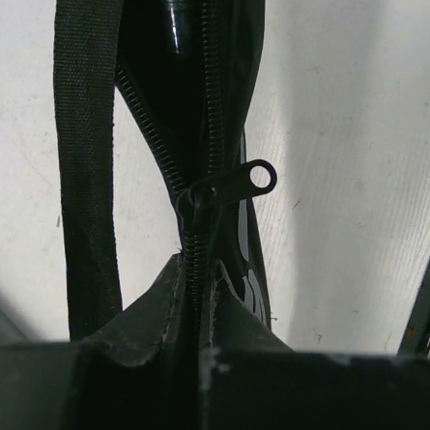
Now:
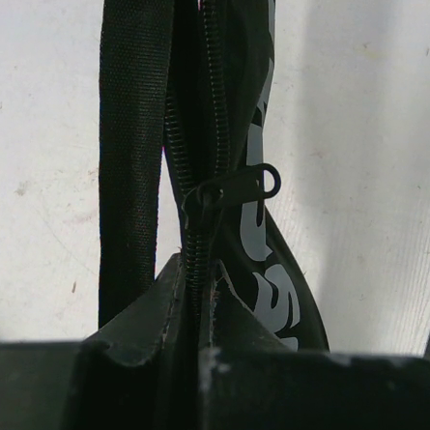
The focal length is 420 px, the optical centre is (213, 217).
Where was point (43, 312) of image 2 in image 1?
[28, 248]
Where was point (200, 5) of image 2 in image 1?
moved
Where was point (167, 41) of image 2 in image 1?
moved
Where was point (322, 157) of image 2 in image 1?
[319, 72]
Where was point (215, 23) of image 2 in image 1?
moved
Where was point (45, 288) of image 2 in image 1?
[29, 223]
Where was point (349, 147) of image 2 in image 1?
[350, 60]
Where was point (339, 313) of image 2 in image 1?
[335, 242]
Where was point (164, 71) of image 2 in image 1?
moved
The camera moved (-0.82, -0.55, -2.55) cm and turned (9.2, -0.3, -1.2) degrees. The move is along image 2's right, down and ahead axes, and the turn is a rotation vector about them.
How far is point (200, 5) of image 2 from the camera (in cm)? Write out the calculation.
Same point in image 1: it moved, so can't triangulate
Depth ≈ 11.9 cm
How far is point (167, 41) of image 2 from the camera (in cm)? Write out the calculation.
Same point in image 1: it moved, so can't triangulate
Depth ≈ 11.0 cm
